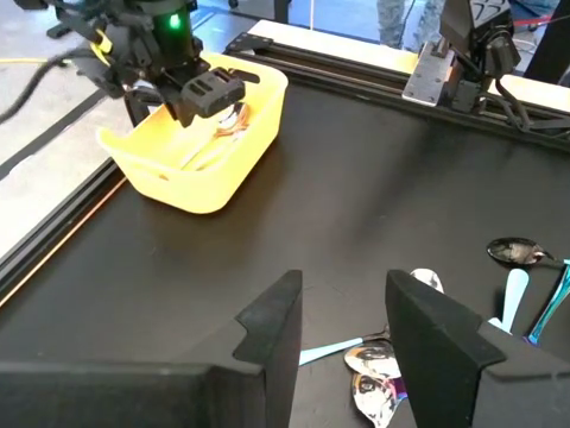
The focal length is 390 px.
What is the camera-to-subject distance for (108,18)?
338 mm

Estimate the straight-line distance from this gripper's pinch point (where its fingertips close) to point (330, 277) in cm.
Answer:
27.6

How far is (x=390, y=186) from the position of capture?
458 mm

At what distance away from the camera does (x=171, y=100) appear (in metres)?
0.401

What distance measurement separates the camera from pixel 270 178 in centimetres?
46.8

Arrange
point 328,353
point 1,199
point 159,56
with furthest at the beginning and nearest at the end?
1. point 1,199
2. point 159,56
3. point 328,353

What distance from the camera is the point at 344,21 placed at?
2.456 m

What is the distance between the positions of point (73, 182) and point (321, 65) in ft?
4.565

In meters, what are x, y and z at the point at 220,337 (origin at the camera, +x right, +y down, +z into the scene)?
(-0.011, 0.021, 0.067)

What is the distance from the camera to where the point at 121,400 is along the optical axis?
0.037 metres

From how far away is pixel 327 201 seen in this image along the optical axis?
0.443 m

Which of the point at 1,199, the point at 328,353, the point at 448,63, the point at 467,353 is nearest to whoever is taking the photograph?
the point at 467,353

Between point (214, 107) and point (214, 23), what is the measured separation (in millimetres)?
2552

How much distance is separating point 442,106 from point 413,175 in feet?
0.468

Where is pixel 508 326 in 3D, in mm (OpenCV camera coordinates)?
(202, 101, 331)

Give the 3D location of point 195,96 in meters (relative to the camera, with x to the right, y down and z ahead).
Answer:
(-0.082, -0.108, 0.360)

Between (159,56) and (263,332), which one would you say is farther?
(159,56)

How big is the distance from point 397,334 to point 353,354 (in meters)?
0.253

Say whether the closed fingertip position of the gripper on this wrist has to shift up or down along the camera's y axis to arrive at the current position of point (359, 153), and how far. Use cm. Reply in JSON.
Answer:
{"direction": "up", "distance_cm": 9.8}

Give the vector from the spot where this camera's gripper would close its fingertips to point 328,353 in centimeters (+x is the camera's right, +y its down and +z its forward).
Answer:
(2.1, 10.1, 22.3)

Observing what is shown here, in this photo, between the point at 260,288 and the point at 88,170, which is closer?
the point at 260,288

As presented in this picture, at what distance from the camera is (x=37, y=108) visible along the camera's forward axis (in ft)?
6.475

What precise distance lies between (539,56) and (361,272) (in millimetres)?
712

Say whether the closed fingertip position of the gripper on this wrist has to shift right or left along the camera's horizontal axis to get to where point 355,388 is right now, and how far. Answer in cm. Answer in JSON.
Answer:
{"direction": "right", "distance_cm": 4.1}

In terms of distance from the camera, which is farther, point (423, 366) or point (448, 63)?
point (448, 63)

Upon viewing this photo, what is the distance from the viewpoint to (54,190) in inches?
63.60

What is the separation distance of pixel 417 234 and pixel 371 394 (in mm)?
180
